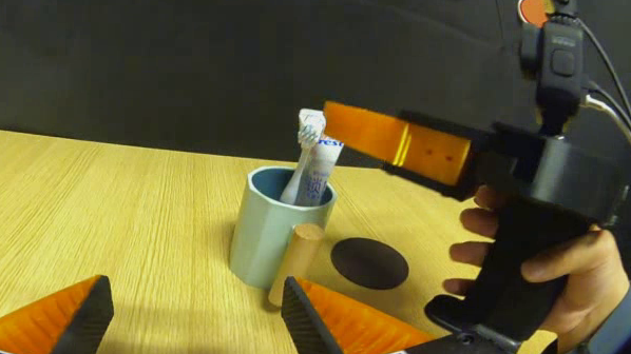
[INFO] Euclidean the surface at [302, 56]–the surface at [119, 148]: 33.4 centimetres
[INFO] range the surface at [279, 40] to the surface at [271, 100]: 10.7 centimetres
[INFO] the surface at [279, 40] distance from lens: 45.0 centimetres
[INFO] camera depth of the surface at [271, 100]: 50.7 centimetres
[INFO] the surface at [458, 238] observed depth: 49.8 centimetres
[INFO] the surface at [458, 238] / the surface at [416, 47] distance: 35.1 centimetres
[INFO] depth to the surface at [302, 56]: 47.6 centimetres
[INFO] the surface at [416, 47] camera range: 52.7 centimetres
